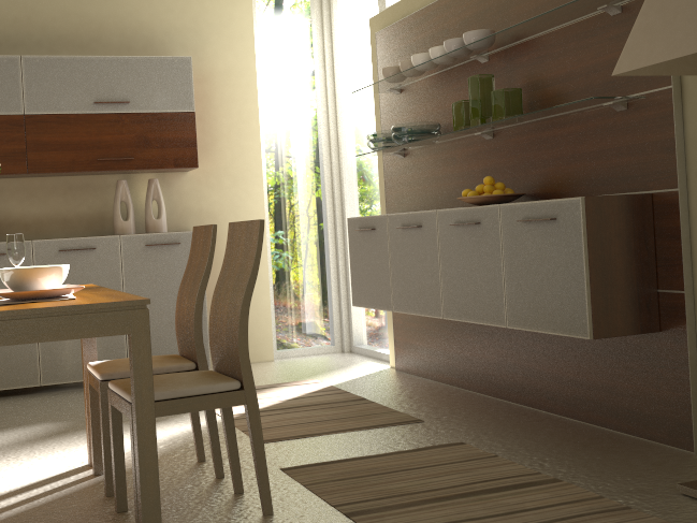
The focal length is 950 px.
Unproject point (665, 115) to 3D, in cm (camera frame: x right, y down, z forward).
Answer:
(126, -58, 385)

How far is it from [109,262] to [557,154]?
3252 millimetres

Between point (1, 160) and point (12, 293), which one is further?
point (1, 160)

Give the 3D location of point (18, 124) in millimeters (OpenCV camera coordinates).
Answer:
(-2176, -907, 6163)

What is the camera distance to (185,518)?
10.8 feet

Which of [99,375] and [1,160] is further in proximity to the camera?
[1,160]

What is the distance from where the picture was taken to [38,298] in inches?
122

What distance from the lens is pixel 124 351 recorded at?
644cm

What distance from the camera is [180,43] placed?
6909 mm

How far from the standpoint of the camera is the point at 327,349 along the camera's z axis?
7475 mm

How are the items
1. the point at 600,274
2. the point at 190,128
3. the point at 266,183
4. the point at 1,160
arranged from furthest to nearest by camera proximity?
the point at 266,183
the point at 190,128
the point at 1,160
the point at 600,274

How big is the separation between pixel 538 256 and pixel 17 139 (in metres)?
3.70

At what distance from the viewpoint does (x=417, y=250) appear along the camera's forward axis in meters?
5.21

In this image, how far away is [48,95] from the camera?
623cm

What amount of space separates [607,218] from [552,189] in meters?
0.74

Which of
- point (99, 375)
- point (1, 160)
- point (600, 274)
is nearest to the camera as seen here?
point (99, 375)

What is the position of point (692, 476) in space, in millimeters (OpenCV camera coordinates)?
(1237, 773, 3529)

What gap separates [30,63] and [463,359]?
3.40 meters

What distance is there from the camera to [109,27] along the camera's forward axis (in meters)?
6.71

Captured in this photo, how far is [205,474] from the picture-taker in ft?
12.8

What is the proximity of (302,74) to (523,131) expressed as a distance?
3.00 m

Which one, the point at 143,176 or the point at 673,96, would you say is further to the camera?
the point at 143,176

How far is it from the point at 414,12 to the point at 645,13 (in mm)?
2793
